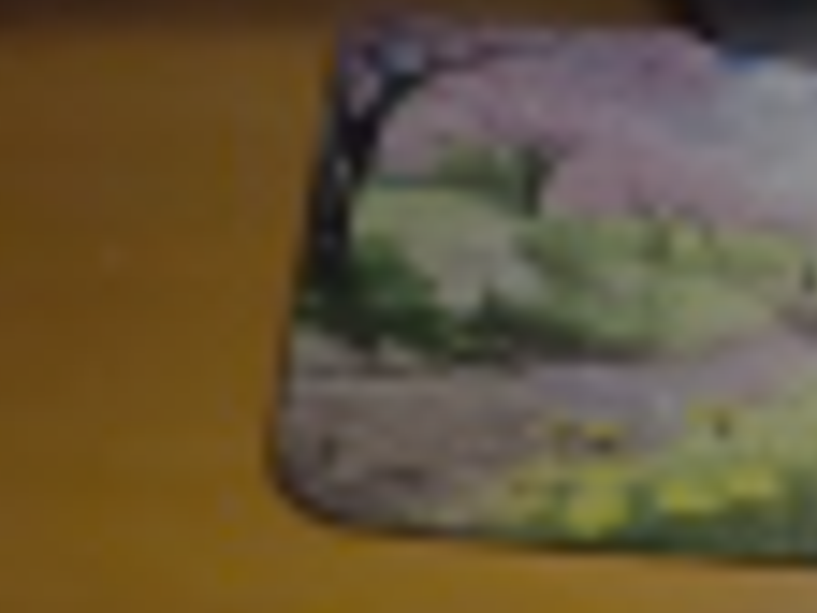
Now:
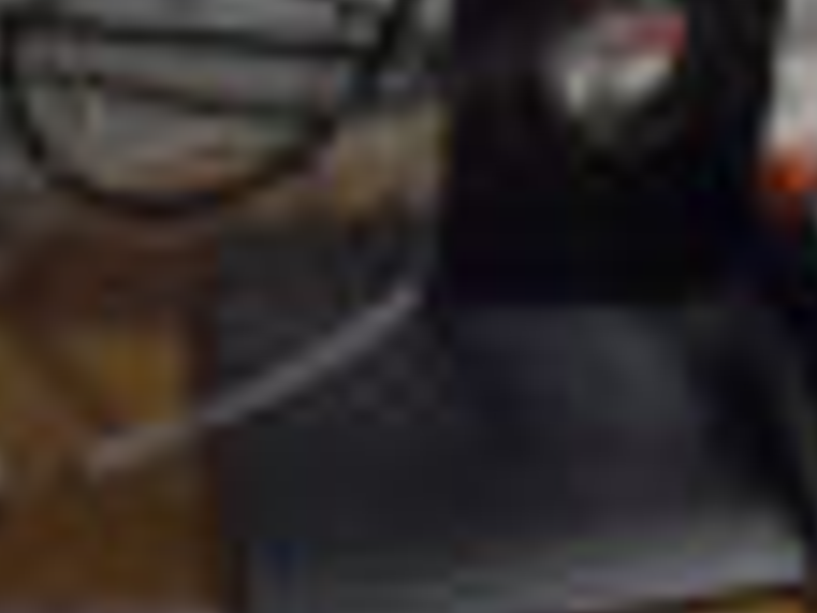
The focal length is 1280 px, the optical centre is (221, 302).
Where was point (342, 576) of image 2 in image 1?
[771, 19]
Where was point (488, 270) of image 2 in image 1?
out of view
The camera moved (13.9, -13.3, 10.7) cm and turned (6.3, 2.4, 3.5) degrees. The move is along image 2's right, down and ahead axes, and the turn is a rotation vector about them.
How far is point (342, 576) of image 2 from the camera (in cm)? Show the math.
Same point in image 1: (771, 19)
Lens distortion: too large to triangulate
Depth ~ 31.8 cm
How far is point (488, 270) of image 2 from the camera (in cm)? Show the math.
Same point in image 1: out of view, so can't triangulate
Depth ~ 40.0 cm
